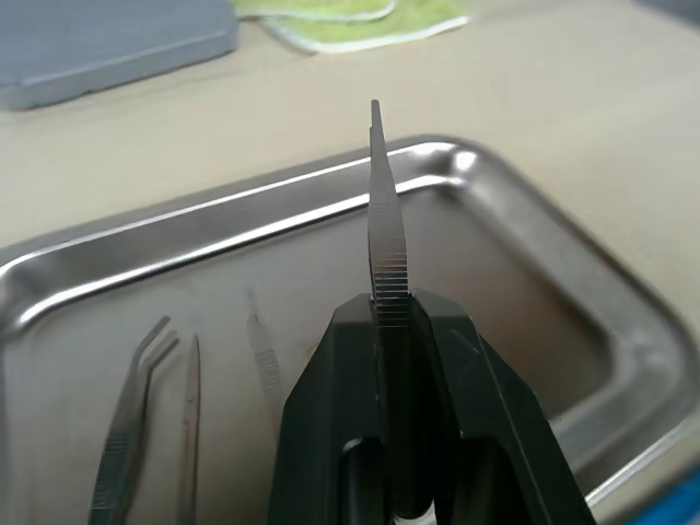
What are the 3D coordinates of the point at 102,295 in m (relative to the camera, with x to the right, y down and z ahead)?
(-0.131, 0.018, 0.224)

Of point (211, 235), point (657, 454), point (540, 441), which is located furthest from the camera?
point (211, 235)

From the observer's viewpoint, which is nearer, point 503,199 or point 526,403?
point 526,403

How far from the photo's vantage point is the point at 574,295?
0.790 feet

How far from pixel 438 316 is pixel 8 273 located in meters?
0.230

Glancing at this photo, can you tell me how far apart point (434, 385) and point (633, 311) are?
0.209 meters

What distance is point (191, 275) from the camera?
9.22 inches

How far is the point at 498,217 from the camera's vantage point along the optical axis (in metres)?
0.285

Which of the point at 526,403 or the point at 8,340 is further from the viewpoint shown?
the point at 8,340

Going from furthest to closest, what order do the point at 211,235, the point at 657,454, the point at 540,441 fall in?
1. the point at 211,235
2. the point at 657,454
3. the point at 540,441

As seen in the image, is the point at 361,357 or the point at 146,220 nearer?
the point at 361,357

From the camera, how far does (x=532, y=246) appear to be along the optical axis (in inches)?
10.49

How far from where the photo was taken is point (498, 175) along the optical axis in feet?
0.957

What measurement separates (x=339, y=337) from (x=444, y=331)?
18 millimetres

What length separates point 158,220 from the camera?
229 mm

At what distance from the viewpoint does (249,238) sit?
253mm

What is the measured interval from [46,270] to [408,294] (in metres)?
0.213

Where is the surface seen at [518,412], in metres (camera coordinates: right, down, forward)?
(0.024, 0.021, 0.061)

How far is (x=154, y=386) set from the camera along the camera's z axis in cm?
19.5

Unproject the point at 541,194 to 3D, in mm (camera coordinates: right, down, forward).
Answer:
(124, -44, 278)

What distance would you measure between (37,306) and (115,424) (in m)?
0.077

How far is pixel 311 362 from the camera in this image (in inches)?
2.75
